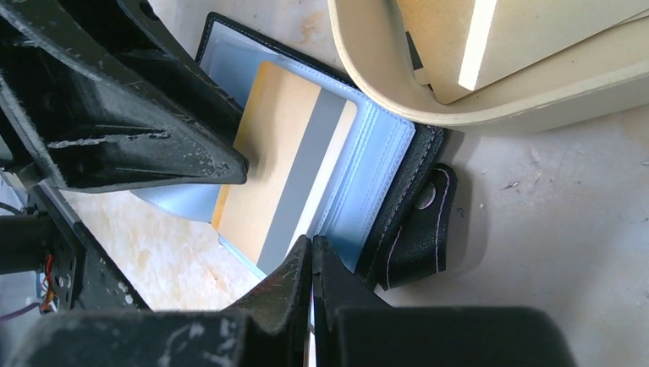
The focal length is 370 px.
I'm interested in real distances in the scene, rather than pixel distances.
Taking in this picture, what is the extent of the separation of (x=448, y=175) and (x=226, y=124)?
104 mm

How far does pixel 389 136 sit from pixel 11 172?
153mm

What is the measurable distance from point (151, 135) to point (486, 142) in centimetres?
12.6

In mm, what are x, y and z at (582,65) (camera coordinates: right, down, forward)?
(68, -31, 96)

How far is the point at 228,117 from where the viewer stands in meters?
0.170

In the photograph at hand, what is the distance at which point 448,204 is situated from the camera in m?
0.119

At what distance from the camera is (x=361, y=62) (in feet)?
0.326

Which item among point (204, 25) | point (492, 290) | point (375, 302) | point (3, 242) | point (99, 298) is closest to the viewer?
point (375, 302)

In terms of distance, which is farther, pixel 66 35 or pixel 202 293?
pixel 202 293

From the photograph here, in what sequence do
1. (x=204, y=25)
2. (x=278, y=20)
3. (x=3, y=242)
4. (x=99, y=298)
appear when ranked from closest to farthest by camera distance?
(x=278, y=20) < (x=204, y=25) < (x=99, y=298) < (x=3, y=242)

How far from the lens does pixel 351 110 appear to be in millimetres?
134

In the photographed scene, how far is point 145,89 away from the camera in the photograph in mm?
140

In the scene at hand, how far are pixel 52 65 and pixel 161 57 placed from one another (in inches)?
1.55

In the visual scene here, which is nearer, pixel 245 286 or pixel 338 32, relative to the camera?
pixel 338 32

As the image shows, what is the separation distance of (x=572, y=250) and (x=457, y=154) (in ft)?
0.142

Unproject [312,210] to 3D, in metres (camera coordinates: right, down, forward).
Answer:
(-0.005, 0.011, 0.146)

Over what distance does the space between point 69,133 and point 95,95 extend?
2.3 cm

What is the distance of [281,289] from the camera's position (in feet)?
0.292

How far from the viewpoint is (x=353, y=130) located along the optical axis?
134 millimetres

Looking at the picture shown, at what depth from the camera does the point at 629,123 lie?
9.3 centimetres

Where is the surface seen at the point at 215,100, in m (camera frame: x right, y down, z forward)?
(-0.049, -0.038, 0.166)

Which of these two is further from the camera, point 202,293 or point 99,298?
point 99,298

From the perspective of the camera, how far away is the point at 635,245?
9.2 centimetres
